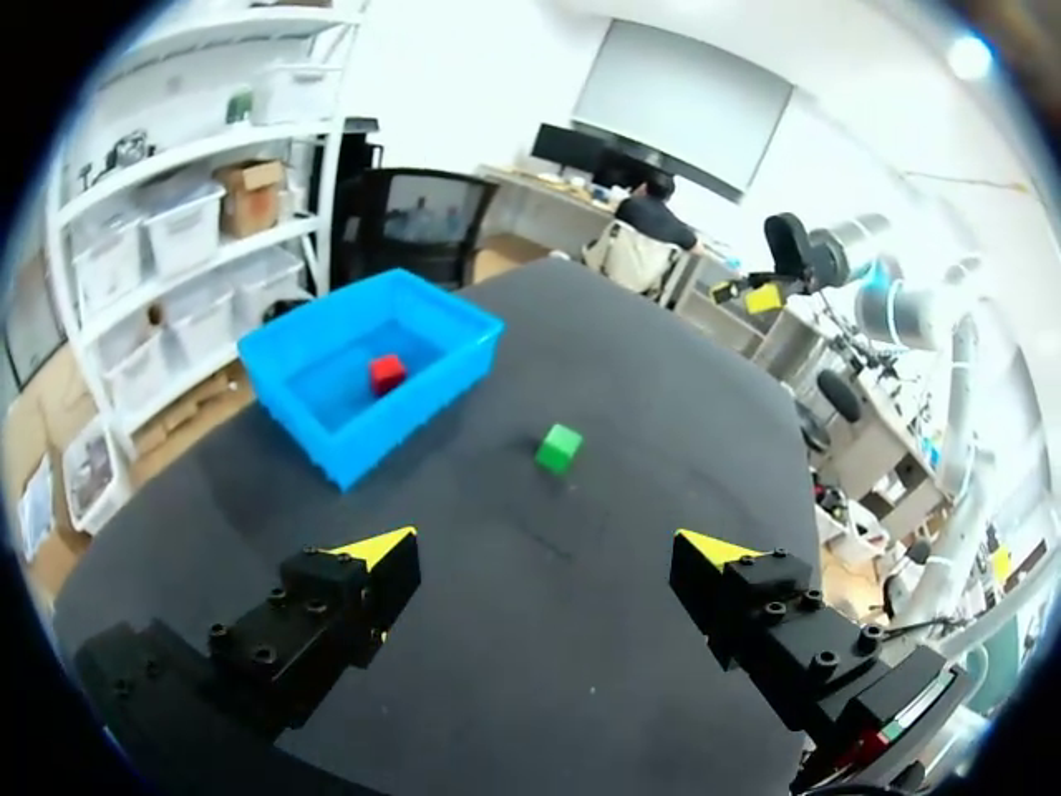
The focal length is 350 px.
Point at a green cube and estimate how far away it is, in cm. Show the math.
Pixel: (561, 443)
Edge pixels: (549, 468), (569, 428)
Apparent size = sqrt((569 - 549)^2 + (468 - 428)^2) = 45 px
Real size: about 4.3 cm
Distance = focal length * real size / apparent size = 350 * 4.3 / 45 = 33.4 cm
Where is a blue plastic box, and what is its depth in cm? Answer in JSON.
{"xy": [307, 360], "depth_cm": 31.3}
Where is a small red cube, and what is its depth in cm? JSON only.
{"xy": [388, 373], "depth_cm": 31.1}
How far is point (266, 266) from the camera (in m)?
1.048
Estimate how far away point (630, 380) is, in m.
0.502
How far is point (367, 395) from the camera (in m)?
0.323
